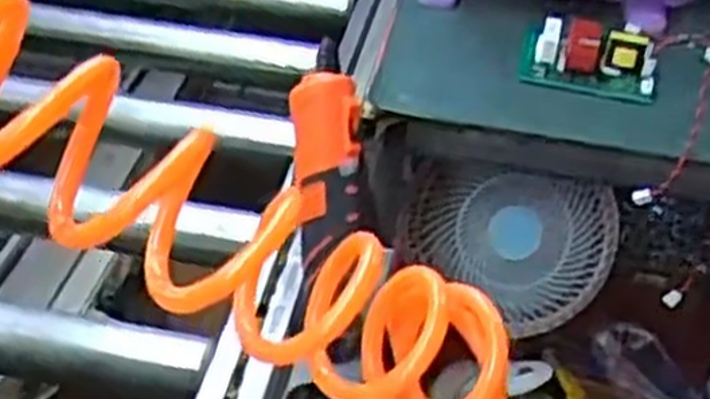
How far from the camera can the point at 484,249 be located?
1.019 m

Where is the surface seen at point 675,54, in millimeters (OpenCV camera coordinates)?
(287, -130, 965)

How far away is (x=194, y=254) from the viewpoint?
818 mm

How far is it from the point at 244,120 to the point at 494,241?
0.876 feet

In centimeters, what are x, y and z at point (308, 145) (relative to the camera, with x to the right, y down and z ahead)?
(-3.1, -3.6, 71.9)

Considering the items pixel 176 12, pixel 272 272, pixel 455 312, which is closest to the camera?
pixel 272 272

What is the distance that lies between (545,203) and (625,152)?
13.2 centimetres

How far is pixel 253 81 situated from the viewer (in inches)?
41.81

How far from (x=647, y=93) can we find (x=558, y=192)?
0.386ft

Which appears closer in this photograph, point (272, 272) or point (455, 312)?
point (272, 272)

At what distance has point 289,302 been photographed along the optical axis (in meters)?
0.720

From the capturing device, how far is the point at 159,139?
942 mm

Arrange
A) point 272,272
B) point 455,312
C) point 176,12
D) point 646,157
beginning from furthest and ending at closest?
point 176,12 → point 646,157 → point 455,312 → point 272,272

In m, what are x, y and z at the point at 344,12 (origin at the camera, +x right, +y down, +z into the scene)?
(-0.011, -0.194, 1.115)

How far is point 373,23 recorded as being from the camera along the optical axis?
3.676 feet

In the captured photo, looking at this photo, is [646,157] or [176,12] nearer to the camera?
[646,157]

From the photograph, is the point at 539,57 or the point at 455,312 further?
the point at 539,57

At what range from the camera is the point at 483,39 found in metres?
0.996

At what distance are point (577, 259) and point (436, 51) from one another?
0.245 metres

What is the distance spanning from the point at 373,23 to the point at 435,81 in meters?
0.232

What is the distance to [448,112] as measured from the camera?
88.7 centimetres

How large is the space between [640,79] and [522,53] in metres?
0.107

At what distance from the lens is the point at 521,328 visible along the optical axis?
1.060 meters
